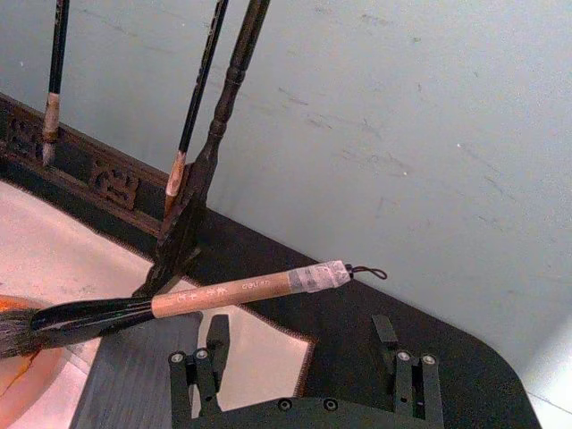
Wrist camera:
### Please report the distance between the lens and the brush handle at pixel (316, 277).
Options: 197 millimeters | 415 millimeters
197 millimeters

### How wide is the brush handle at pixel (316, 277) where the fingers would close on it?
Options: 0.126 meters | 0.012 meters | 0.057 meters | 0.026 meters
0.012 meters

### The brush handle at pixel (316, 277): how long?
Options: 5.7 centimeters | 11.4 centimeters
11.4 centimeters

